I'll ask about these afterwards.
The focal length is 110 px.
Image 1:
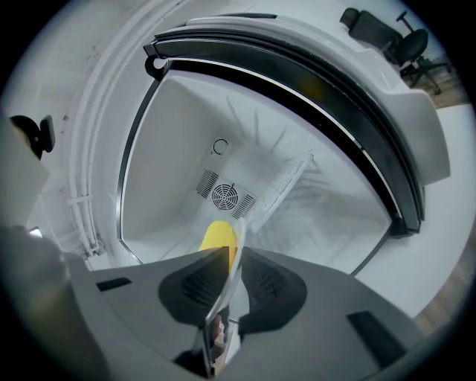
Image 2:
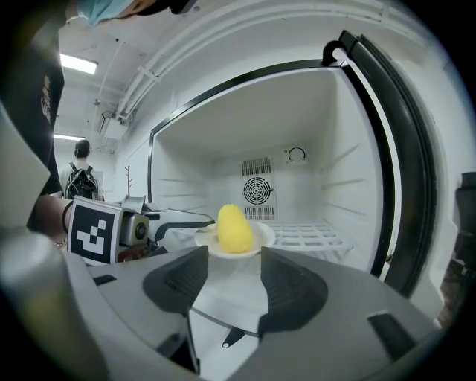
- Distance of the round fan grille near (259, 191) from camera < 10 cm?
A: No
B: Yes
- A
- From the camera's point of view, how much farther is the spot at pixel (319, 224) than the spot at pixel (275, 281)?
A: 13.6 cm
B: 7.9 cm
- A
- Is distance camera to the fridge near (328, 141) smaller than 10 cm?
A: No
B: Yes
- A
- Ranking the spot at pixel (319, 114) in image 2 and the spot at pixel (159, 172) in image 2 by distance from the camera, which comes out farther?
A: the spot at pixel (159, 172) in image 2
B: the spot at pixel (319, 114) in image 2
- A
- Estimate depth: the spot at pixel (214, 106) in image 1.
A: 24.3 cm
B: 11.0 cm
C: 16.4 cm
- C
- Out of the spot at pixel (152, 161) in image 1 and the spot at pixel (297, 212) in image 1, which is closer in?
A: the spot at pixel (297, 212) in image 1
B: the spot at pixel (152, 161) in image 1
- B
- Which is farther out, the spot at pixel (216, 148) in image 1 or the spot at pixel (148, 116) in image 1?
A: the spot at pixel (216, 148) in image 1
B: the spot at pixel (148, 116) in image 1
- A
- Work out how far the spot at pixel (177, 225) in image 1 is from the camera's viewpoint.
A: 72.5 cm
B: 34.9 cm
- B
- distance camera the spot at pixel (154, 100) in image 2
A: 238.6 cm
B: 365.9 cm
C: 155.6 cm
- C
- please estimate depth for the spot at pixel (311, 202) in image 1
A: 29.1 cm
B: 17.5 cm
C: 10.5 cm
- A
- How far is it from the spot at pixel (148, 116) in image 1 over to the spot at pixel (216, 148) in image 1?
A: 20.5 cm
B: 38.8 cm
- A
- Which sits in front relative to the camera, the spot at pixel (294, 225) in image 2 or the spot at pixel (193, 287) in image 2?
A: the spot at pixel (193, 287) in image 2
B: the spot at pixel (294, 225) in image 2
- A
